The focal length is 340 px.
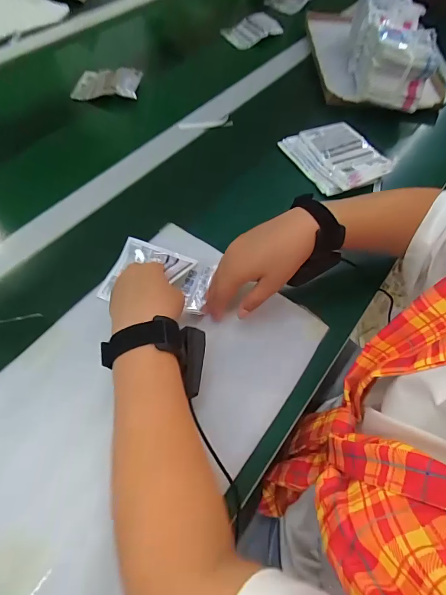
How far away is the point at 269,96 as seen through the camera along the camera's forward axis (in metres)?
0.71

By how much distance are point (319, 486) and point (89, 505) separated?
0.786 ft

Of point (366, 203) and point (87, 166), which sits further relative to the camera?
point (87, 166)

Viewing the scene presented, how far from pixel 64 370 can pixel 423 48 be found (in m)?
0.78

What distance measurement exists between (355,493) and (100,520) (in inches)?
10.28

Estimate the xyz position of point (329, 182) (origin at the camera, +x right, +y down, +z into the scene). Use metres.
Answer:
(0.176, -0.190, 0.553)

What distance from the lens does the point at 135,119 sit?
876 millimetres

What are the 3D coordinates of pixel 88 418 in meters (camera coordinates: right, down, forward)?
(-0.158, 0.142, 0.394)

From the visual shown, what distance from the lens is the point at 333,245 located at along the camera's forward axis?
1.209ft

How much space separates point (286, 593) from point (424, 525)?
0.09 meters

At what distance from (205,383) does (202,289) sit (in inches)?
4.74

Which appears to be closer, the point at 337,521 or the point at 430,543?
the point at 430,543

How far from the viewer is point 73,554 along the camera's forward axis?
0.32m

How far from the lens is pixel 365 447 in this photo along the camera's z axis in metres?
0.26

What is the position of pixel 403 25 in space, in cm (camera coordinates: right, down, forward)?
(35.0, -52.6, 64.9)

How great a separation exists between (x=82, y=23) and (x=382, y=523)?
1149 millimetres

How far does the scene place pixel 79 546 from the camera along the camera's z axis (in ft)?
1.08

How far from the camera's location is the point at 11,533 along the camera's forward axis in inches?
12.63

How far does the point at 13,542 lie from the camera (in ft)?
1.04

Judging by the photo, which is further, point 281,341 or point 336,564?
point 281,341

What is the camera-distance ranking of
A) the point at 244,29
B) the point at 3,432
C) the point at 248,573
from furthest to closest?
the point at 244,29 > the point at 3,432 > the point at 248,573

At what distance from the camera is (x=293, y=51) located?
76.3 centimetres

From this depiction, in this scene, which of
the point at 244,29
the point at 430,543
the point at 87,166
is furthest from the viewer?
the point at 87,166
